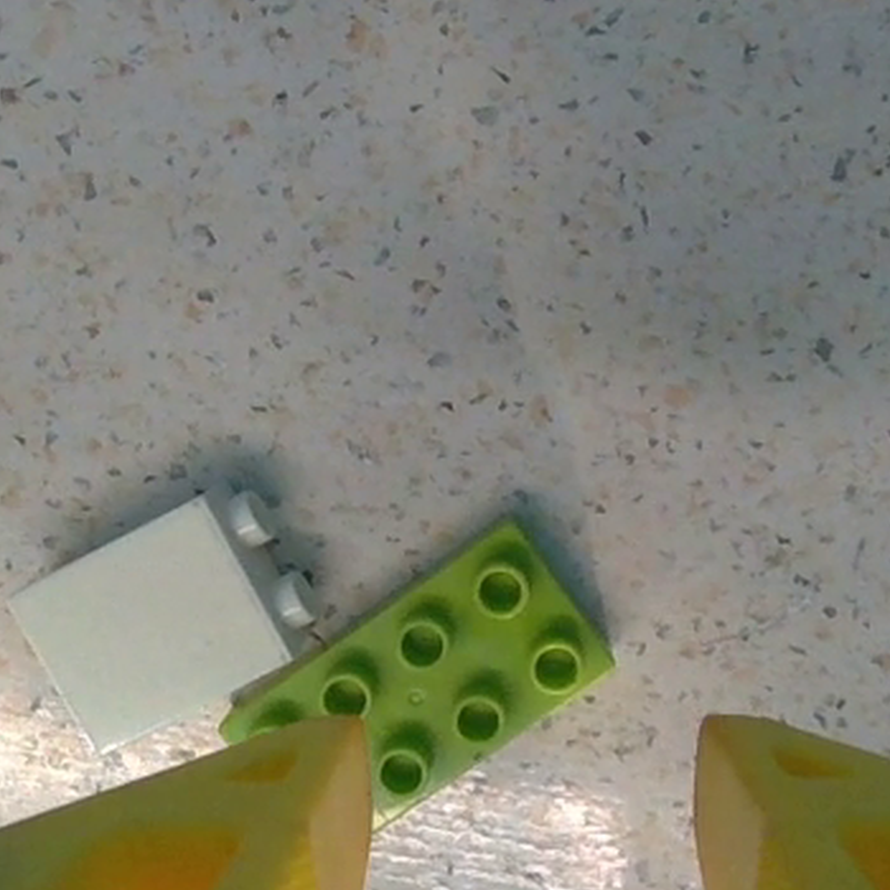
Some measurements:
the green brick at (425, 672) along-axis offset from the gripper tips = 6.3 cm
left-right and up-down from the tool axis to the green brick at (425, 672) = 1.7 cm to the left, then 4.5 cm down
